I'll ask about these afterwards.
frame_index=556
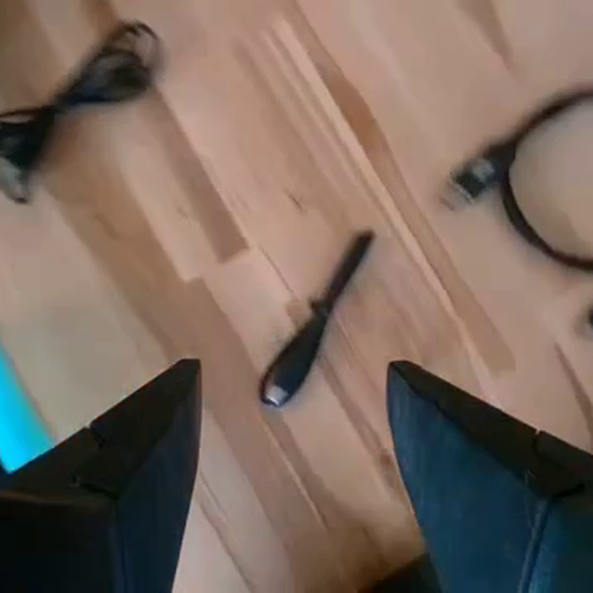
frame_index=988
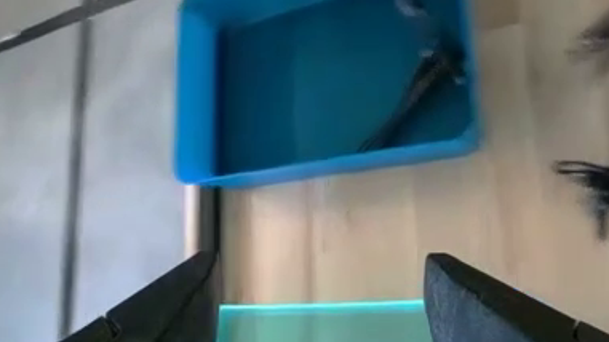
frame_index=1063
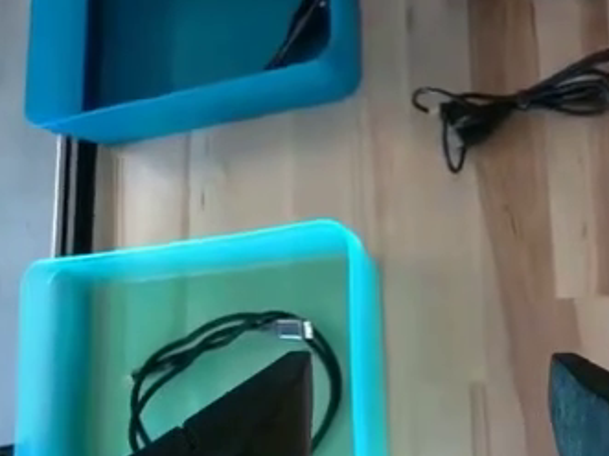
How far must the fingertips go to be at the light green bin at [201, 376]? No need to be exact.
About 35 centimeters
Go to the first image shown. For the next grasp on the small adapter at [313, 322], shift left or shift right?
Right
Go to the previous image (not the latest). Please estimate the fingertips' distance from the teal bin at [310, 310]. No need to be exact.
About 34 centimeters
